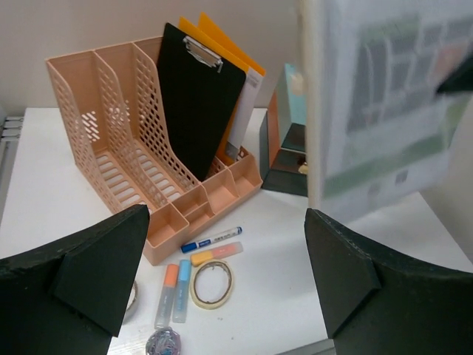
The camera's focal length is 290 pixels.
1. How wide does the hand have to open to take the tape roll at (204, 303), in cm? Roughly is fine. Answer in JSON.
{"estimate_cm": 8}
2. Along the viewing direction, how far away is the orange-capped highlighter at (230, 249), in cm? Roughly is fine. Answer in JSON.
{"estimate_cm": 63}
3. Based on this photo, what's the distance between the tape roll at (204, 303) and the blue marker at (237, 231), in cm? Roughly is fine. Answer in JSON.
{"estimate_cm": 17}
